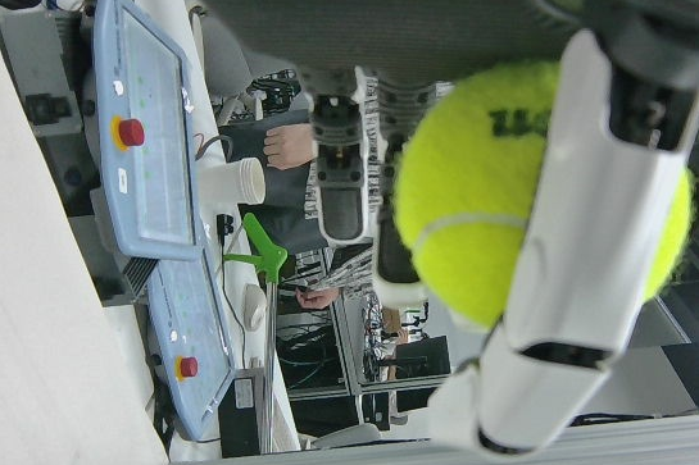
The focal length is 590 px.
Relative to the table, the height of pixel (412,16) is 0.33 m.
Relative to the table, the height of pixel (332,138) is 0.30 m.
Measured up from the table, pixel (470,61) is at 0.33 m.
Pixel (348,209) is 0.30 m above the table.
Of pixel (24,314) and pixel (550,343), pixel (24,314) is lower.
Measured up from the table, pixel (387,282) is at 0.31 m.
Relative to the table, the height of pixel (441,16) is 0.33 m.
